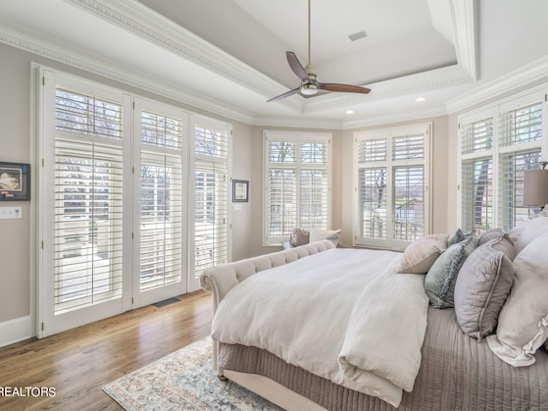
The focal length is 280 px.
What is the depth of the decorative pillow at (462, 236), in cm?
209.4
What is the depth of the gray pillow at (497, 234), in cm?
195.8
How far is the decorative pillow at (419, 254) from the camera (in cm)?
195.6
